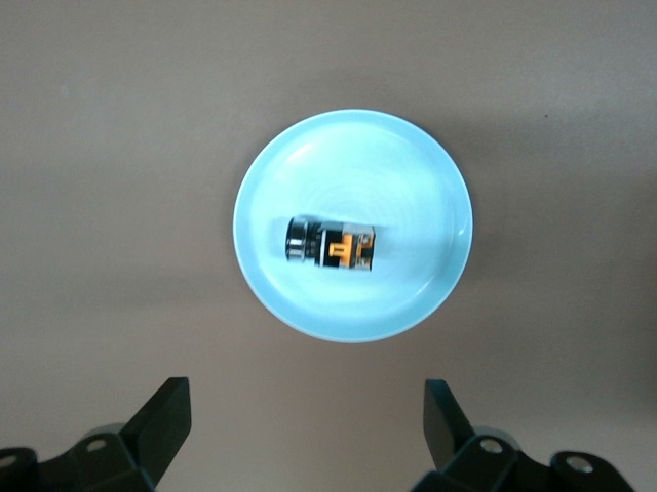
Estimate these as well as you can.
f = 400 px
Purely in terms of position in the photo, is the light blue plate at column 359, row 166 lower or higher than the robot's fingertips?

higher

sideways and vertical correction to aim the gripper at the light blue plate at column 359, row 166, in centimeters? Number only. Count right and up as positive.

(+3.2, +11.4)

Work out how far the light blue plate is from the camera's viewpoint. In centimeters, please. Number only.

30.8

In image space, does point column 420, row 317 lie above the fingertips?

yes

